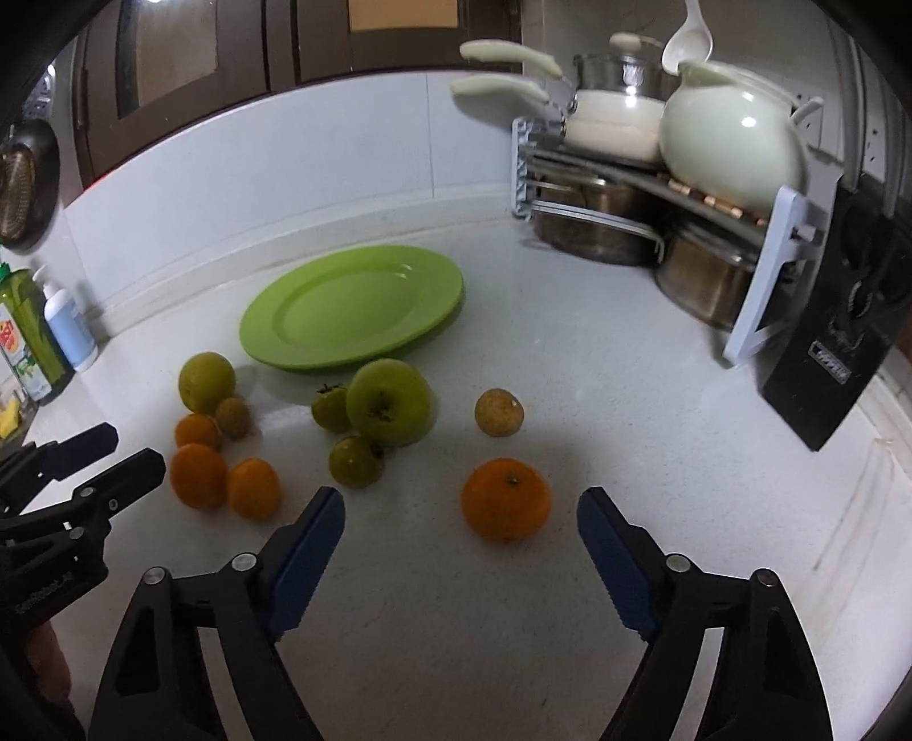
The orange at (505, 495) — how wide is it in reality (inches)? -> 1.6 in.
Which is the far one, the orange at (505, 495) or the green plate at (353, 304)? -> The green plate.
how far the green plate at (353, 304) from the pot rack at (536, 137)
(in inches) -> 14.3 in.
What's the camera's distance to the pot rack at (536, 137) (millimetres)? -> 402 mm.
